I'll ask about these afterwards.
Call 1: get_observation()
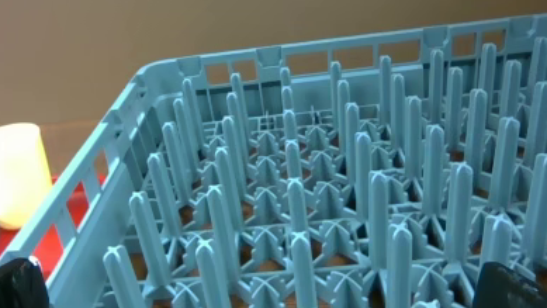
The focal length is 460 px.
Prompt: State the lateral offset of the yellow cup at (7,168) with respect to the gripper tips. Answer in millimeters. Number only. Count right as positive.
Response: -218

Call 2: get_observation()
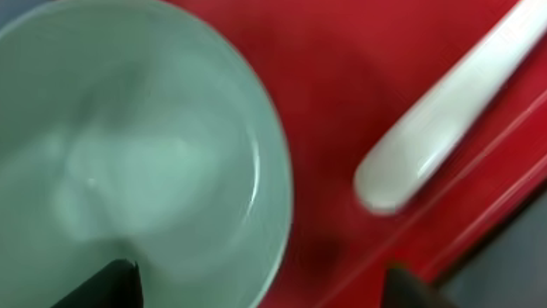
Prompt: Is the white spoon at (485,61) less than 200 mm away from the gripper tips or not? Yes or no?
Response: Yes.

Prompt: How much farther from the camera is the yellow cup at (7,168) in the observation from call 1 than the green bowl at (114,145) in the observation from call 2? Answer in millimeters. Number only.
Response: 208

